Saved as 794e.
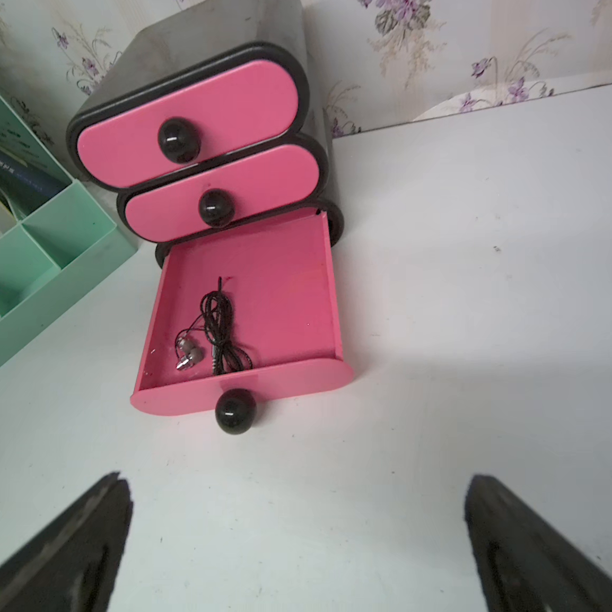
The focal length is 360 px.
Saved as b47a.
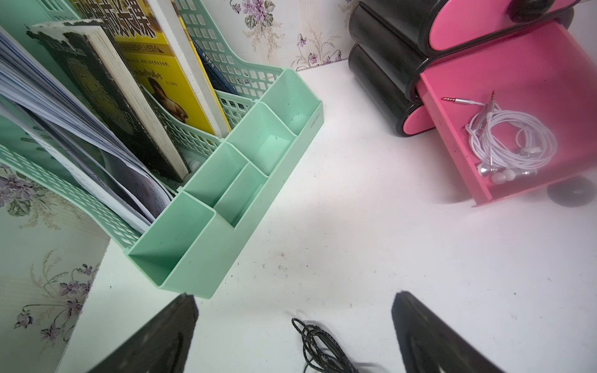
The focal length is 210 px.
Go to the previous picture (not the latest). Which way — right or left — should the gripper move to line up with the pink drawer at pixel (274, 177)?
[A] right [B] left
B

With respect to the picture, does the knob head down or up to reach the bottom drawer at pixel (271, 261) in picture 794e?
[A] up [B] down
B

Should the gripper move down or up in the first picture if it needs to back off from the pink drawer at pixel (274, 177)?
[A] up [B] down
B

